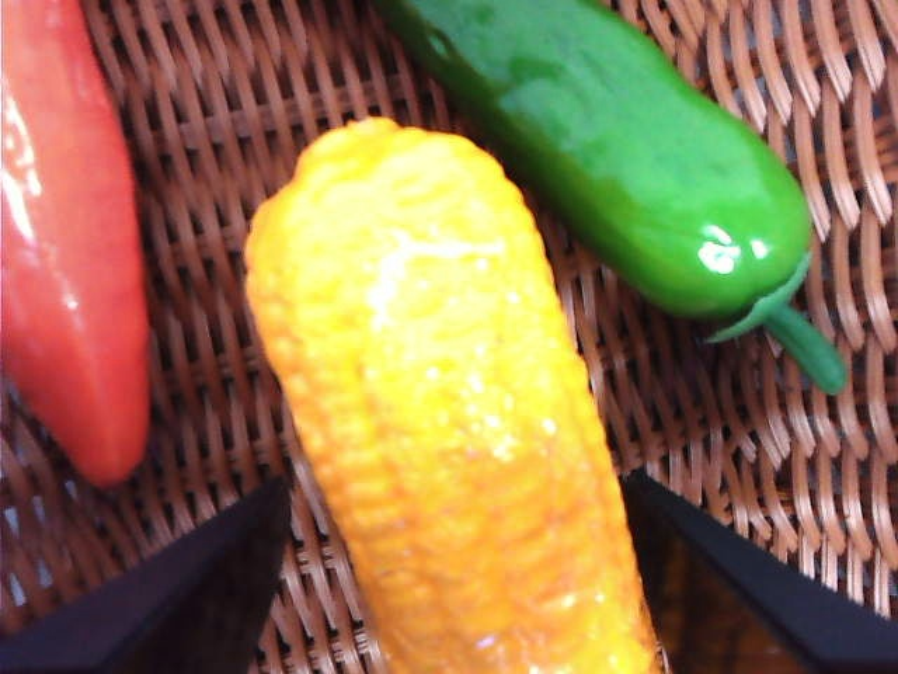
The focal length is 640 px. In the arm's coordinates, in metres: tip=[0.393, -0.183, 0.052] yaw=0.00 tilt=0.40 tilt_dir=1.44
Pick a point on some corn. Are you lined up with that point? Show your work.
Corn: pixel (435, 406)
Going straight down, the gripper lands at: (464, 490)
Error right in the picture ~ -0.006 m
Error up in the picture ~ 0.019 m
Picture right, in the arm's axes = (cos(yaw), sin(yaw)) = (cos(0.00), sin(0.00)) = (1.000, 0.000)
Picture up, in the arm's axes = (-sin(yaw), cos(yaw)) = (0.000, 1.000)
Move = error right * picture right + error up * picture up = -0.006 * (1.000, 0.000) + 0.019 * (0.000, 1.000) = (-0.006, 0.019) m
Goal = tip + move = (0.393, -0.183) + (-0.006, 0.019) = (0.387, -0.164) m
Distance to move = sqrt((-0.006)**2 + 0.019**2) = 0.01992 m
Lined up (within 0.02 m)? 0.01992 < 0.02, so yes
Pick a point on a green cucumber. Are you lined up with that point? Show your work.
Green cucumber: pixel (619, 155)
Going straight down, the gripper lands at: (464, 490)
Error right in the picture ~ 0.025 m
Error up in the picture ~ 0.060 m
Picture right, in the arm's axes = (cos(yaw), sin(yaw)) = (cos(0.00), sin(0.00)) = (1.000, 0.000)
Picture up, in the arm's axes = (-sin(yaw), cos(yaw)) = (0.000, 1.000)
Move = error right * picture right + error up * picture up = 0.025 * (1.000, 0.000) + 0.060 * (0.000, 1.000) = (0.025, 0.060) m
Goal = tip + move = (0.393, -0.183) + (0.025, 0.060) = (0.418, -0.123) m
Distance to move = sqrt(0.025**2 + 0.060**2) = 0.065 m
Lined up (within 0.02 m)? 0.065 >= 0.02, so no
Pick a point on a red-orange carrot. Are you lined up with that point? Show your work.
Red-orange carrot: pixel (63, 253)
Going straight down, the gripper lands at: (464, 490)
Error right in the picture ~ -0.067 m
Error up in the picture ~ 0.044 m
Picture right, in the arm's axes = (cos(yaw), sin(yaw)) = (cos(0.00), sin(0.00)) = (1.000, 0.000)
Picture up, in the arm's axes = (-sin(yaw), cos(yaw)) = (0.000, 1.000)
Move = error right * picture right + error up * picture up = -0.067 * (1.000, 0.000) + 0.044 * (0.000, 1.000) = (-0.067, 0.044) m
Goal = tip + move = (0.393, -0.183) + (-0.067, 0.044) = (0.326, -0.139) m
Distance to move = sqrt((-0.067)**2 + 0.044**2) = 0.080 m
Lined up (within 0.02 m)? 0.080 >= 0.02, so no
